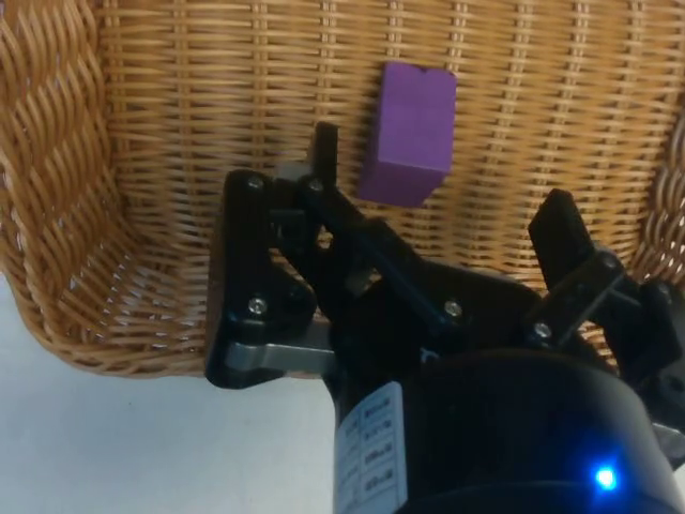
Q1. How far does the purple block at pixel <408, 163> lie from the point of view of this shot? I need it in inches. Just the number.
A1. 9.8

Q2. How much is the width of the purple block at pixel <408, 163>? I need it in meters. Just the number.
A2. 0.031

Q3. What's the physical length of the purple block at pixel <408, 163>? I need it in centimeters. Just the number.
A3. 5.7

